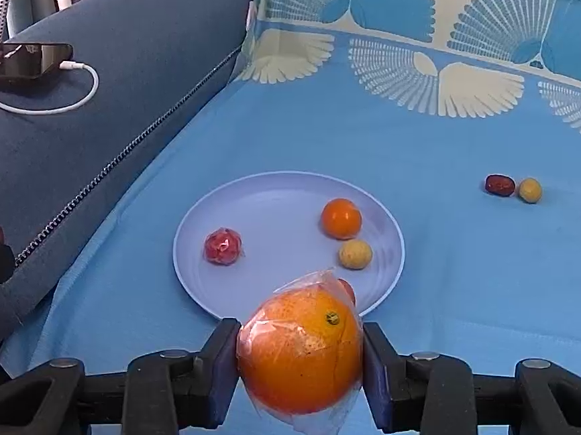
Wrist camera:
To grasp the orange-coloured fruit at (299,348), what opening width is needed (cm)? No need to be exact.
About 3 cm
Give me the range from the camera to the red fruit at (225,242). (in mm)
About 429 mm
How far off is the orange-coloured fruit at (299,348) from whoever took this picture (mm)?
About 117 mm
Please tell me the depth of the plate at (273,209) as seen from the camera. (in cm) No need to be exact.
About 49 cm
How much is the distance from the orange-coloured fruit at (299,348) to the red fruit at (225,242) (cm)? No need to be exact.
About 32 cm
